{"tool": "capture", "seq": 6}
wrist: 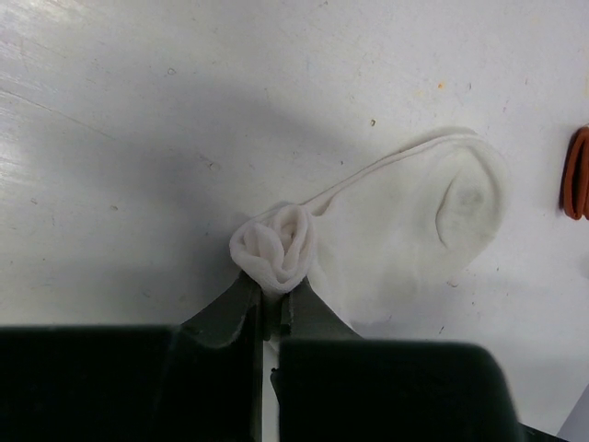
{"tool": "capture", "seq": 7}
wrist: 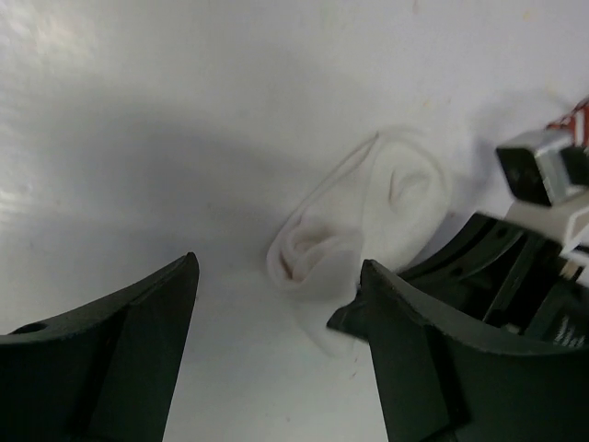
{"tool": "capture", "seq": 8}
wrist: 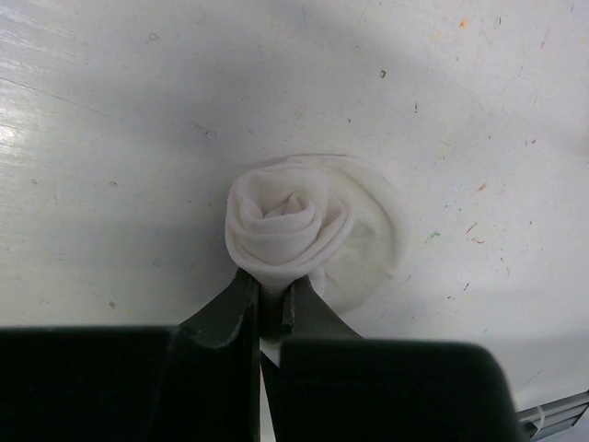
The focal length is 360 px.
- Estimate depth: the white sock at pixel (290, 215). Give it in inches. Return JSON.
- {"estimate_in": 4.9}
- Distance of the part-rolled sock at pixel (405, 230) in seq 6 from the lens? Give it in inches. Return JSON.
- {"estimate_in": 7.6}
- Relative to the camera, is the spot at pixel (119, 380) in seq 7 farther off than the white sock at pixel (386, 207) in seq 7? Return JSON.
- {"estimate": false}
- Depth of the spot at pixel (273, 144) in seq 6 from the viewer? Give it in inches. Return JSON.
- {"estimate_in": 5.5}
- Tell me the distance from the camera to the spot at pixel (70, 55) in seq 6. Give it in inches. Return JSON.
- {"estimate_in": 3.9}
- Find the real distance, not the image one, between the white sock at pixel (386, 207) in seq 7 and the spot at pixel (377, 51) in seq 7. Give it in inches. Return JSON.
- {"estimate_in": 3.8}
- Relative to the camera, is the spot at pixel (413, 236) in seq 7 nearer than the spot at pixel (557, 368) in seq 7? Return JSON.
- {"estimate": false}
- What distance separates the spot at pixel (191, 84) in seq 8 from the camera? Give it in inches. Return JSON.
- {"estimate_in": 4.6}
